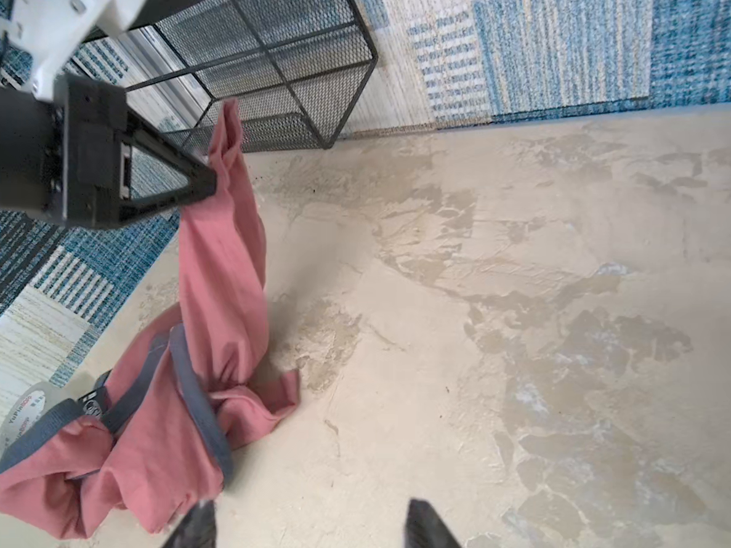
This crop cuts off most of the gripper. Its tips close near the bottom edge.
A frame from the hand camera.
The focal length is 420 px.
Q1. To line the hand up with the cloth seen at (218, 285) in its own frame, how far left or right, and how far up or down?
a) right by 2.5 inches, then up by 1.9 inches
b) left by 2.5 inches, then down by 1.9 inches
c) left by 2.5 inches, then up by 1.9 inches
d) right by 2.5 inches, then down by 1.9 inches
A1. b

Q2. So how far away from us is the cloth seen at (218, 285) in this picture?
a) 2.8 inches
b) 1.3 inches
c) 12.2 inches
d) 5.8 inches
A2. c

